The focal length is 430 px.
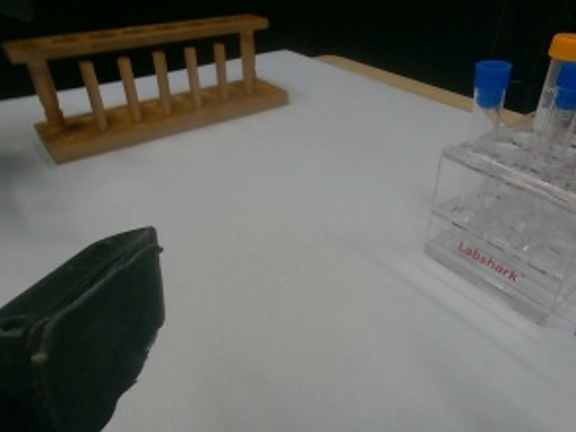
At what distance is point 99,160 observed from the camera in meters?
0.381

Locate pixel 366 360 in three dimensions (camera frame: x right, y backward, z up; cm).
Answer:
(3.7, -19.9, -6.9)

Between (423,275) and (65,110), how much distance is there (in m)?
0.420

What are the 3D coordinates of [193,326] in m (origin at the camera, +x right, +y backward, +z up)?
(-0.047, -0.221, -0.057)

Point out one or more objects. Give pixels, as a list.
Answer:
- clear rack (539, 220)
- wooden rack (156, 81)

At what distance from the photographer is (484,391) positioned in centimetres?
18.2

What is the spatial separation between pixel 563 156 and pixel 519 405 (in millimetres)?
132

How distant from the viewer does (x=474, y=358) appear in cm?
19.6

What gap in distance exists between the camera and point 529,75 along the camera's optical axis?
1.474m

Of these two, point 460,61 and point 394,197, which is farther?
point 460,61

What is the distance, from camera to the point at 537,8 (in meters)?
1.358

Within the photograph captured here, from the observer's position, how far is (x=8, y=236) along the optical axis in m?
0.294

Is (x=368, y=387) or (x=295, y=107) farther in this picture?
(x=295, y=107)

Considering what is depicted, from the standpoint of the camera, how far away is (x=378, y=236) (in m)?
0.279

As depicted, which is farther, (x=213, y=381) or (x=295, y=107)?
(x=295, y=107)

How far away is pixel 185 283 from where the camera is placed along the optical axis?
24.8 cm

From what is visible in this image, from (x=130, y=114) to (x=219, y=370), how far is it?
11.23 inches

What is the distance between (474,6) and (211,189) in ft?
4.491
